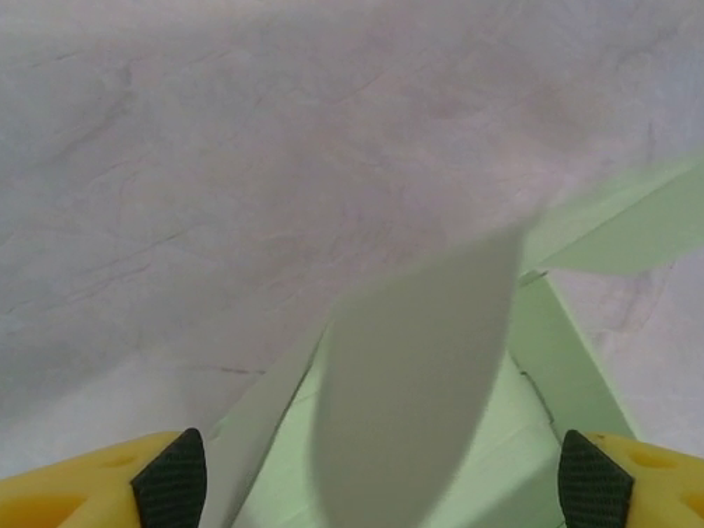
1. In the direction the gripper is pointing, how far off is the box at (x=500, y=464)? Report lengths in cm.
Approx. 10.6 centimeters.
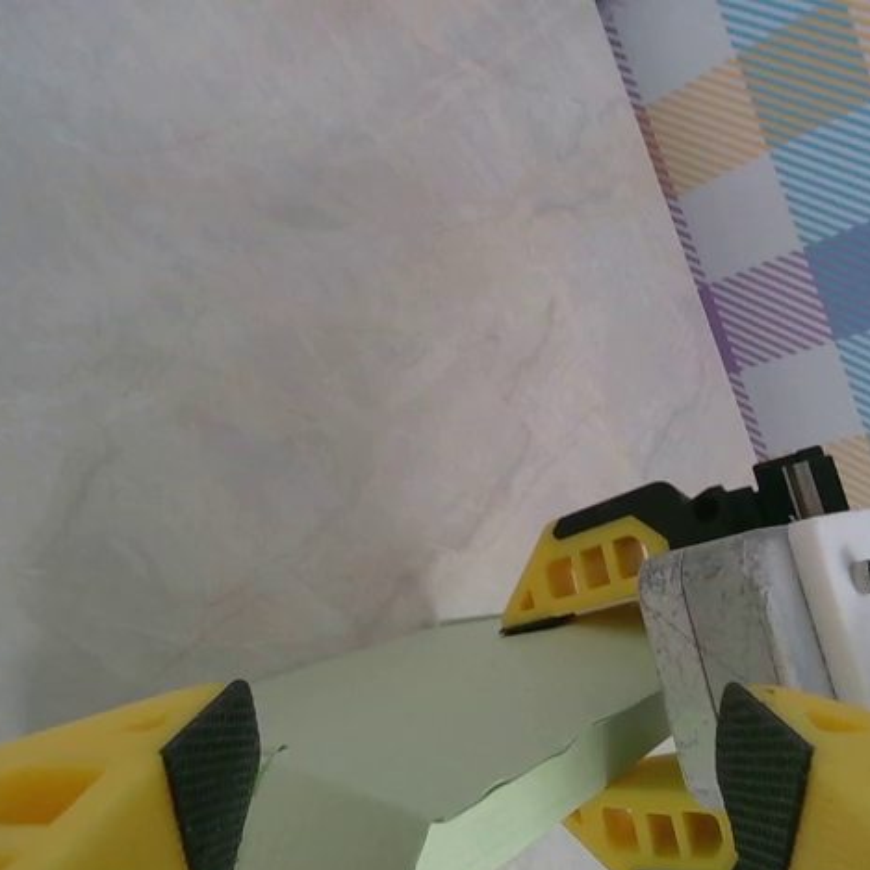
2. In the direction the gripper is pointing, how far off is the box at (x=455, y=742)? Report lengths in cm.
Approx. 3.5 centimeters.
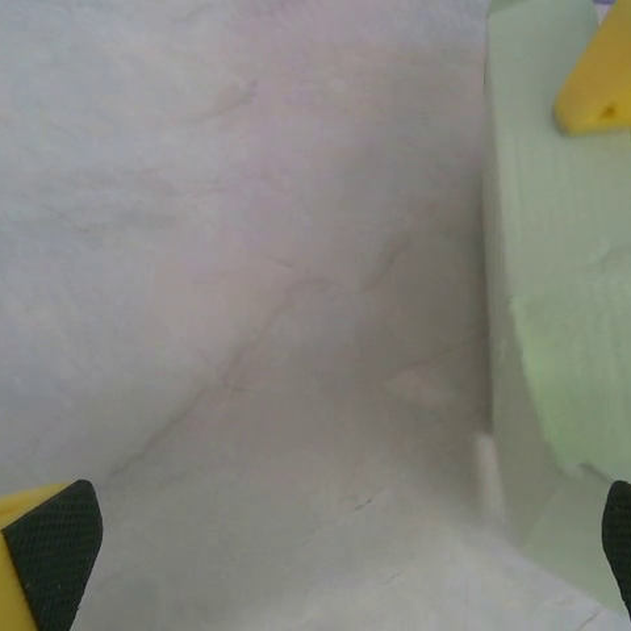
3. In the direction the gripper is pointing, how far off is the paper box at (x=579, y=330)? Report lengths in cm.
Approx. 4.9 centimeters.
